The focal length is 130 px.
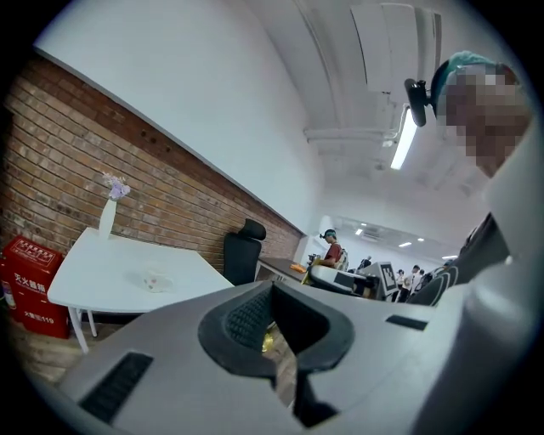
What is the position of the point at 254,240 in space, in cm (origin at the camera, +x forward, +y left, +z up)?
(144.0, 20.4, -25.8)

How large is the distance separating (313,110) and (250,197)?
1.830 meters

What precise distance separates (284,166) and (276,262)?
4.635 feet

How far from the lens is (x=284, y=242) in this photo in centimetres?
243.7

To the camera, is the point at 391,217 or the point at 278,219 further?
the point at 391,217

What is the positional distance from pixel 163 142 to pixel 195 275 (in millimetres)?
875

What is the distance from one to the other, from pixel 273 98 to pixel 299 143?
32.16 inches

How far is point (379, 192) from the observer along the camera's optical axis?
2.689 meters

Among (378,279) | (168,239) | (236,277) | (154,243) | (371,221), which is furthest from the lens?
(371,221)

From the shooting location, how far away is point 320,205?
3286 mm

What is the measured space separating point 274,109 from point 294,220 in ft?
5.499

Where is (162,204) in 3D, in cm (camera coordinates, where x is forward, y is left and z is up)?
(72.0, 74.9, 9.0)

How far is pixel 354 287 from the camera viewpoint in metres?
0.191

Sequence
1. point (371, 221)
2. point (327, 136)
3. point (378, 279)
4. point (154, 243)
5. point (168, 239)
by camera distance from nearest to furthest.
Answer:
point (378, 279) → point (154, 243) → point (168, 239) → point (327, 136) → point (371, 221)

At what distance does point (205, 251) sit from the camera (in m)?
1.085

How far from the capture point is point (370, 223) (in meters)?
2.649

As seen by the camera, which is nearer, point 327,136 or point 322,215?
point 327,136

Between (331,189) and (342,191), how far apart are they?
0.994 ft

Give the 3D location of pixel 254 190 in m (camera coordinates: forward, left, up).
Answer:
(1.252, 0.178, 0.266)

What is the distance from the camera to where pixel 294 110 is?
1.491 metres

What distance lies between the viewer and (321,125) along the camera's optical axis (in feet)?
6.360

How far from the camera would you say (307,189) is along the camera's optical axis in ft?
7.944

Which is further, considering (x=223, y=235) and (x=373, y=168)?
(x=373, y=168)
